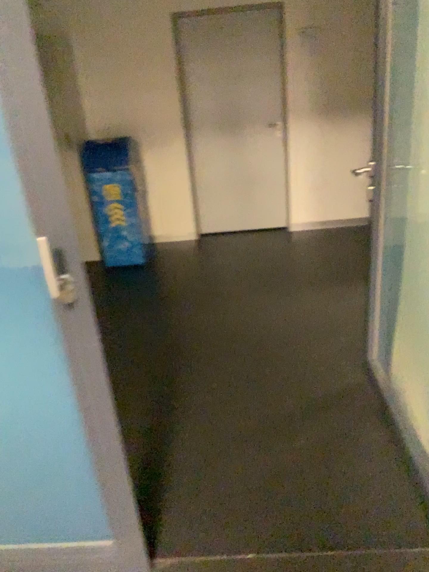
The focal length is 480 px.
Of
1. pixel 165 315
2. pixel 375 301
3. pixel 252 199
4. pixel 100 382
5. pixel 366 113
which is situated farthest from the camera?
pixel 252 199

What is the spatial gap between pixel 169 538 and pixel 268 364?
117cm

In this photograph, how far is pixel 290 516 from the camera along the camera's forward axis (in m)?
1.67

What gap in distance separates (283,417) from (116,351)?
3.86 ft

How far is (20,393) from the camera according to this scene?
1311 millimetres

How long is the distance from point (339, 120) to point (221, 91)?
1133 mm

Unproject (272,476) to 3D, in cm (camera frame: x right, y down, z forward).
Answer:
(23, 77, 186)

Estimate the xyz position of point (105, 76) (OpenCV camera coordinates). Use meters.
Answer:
(-0.98, -1.84, 4.30)

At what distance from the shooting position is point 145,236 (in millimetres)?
4883

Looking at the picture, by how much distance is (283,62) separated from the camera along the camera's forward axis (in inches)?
168

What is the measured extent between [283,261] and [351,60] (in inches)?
74.2

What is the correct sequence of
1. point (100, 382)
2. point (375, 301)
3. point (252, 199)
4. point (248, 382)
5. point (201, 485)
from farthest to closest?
point (252, 199) > point (248, 382) > point (375, 301) > point (201, 485) > point (100, 382)

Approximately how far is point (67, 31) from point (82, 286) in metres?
3.73

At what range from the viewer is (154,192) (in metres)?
4.72

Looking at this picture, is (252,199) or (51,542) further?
(252,199)

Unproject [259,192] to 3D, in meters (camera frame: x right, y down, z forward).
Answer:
(0.46, -0.89, 4.84)

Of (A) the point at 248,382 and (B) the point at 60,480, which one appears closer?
(B) the point at 60,480

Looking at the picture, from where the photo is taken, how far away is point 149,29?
13.8 ft

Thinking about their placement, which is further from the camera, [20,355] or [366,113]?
[366,113]

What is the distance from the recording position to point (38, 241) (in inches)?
40.6

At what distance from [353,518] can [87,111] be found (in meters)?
3.97

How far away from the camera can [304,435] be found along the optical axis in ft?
6.79

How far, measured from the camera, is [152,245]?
478 centimetres
